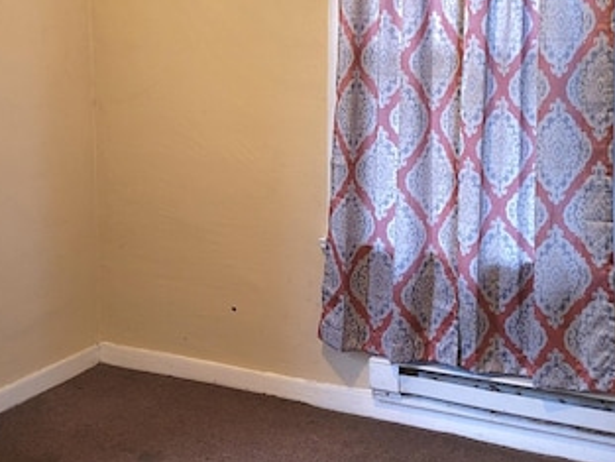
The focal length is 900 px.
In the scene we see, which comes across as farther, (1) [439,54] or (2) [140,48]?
(2) [140,48]

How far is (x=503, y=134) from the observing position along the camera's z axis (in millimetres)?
2771

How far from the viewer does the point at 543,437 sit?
2997 mm

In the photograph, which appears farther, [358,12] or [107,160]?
[107,160]

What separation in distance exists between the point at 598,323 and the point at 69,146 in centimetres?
198

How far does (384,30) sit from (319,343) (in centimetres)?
115

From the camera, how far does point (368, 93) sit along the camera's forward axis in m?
2.93

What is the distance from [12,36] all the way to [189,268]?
110 cm

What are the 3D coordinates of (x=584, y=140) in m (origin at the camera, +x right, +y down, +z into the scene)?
(0.80, -0.27, 2.67)

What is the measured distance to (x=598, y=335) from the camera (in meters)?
2.78

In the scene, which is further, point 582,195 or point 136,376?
point 136,376

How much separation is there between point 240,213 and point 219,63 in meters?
0.56

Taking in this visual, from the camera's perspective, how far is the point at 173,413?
3228 millimetres

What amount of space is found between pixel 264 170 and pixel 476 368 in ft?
3.27

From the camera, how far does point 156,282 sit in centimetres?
355

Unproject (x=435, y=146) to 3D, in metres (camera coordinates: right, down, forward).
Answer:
(0.40, -0.27, 2.86)

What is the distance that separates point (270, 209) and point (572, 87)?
115cm

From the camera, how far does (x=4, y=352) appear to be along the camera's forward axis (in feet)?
10.5

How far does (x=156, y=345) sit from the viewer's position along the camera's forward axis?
3608 mm

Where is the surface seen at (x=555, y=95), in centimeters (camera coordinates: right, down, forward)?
(72, -40, 268)

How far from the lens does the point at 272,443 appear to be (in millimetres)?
3031
